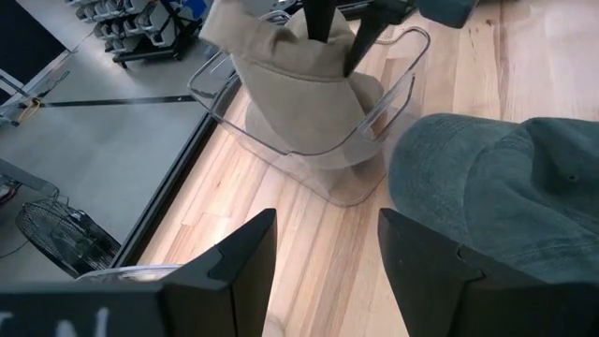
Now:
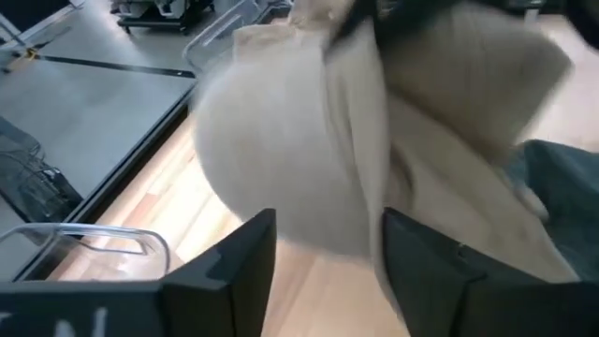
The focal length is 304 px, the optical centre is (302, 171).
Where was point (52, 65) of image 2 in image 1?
[58, 110]
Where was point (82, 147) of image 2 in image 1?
[99, 185]
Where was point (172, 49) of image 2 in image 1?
[169, 76]
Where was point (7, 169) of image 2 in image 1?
[36, 218]
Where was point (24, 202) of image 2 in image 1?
[56, 247]
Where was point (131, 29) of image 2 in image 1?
[127, 63]
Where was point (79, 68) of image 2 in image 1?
[83, 110]
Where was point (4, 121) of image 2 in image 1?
[22, 172]
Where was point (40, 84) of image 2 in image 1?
[50, 131]
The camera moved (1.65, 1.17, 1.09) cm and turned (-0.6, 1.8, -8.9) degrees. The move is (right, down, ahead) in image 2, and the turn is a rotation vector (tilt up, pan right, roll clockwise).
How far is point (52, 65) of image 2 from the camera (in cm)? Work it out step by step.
Match in image 1: (58, 110)
Lens distortion: small
Without the rotation = (58, 110) rotated by (0.6, -1.8, 8.9) degrees = (54, 66)
Disparity in x = 54 - 52 = 2 px, too small to triangulate
Depth ≈ 306.4 cm
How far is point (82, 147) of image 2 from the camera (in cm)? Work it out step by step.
Match in image 1: (99, 185)
Lens distortion: small
Without the rotation = (99, 185) rotated by (0.6, -1.8, 8.9) degrees = (85, 149)
Disparity in x = 85 - 82 = 3 px, too small to triangulate
Depth ≈ 207.8 cm
